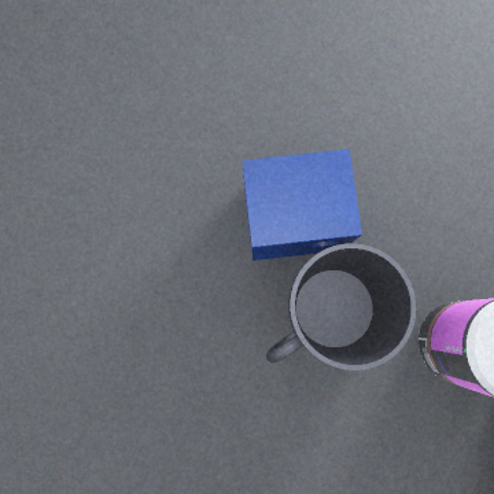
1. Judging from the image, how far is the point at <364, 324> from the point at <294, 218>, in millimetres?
134
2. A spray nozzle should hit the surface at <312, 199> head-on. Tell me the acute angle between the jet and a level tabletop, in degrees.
90
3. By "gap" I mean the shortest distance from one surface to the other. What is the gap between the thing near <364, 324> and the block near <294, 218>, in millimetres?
6
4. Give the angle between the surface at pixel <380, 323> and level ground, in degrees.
82
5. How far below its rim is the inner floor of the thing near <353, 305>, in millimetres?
88
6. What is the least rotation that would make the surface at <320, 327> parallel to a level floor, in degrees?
0
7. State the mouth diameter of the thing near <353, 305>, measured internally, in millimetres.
86
